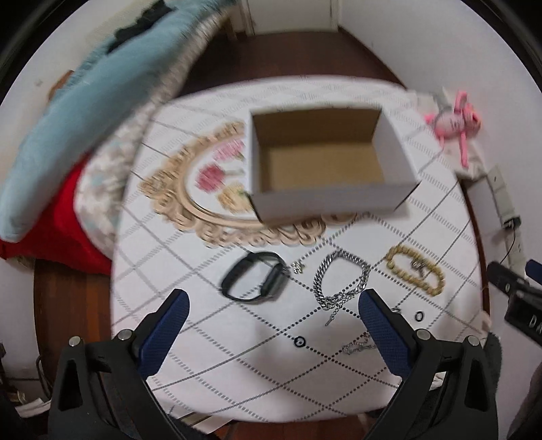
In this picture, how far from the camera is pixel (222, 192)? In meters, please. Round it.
That's 0.26 meters.
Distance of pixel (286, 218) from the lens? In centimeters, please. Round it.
Depth: 24 centimeters.
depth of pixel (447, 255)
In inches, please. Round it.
Pixel (447, 255) sits about 8 inches away.
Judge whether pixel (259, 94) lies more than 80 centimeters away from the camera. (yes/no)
no
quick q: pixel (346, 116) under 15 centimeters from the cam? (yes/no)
no
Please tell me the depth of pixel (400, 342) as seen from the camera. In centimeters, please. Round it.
It's roughly 6 centimeters from the lens.
